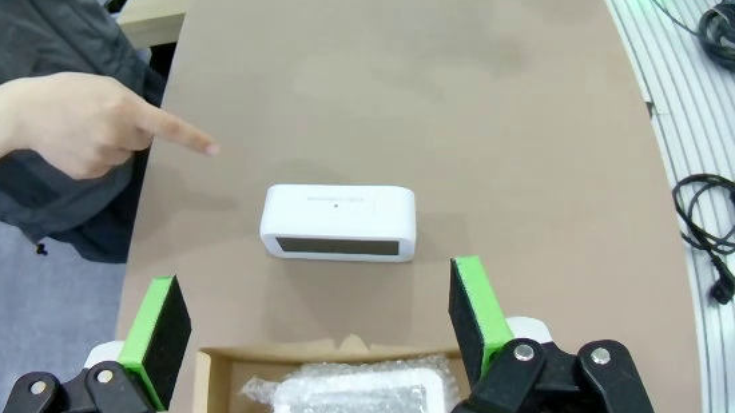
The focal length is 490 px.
Tell me the distance from the viewpoint to the bare clock. In centimeters, please.
Answer:
40.2
How far back from the lens is the cardboard box? In centimeters, please.
Answer:
34.7
